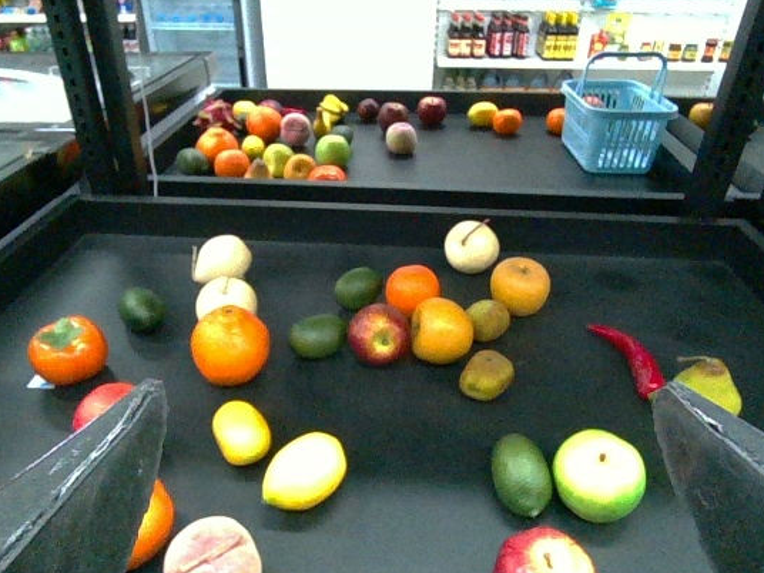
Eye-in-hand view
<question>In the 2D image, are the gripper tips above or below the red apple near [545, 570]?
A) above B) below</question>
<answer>A</answer>
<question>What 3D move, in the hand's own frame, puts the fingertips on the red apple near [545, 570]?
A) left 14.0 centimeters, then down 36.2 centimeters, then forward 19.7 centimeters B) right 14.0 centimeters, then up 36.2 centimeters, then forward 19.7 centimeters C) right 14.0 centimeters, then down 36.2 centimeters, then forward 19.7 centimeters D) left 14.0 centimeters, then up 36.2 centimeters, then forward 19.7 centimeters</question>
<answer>C</answer>
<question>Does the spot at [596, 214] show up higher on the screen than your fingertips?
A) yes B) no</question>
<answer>A</answer>
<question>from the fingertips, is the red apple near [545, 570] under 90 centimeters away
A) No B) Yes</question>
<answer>B</answer>
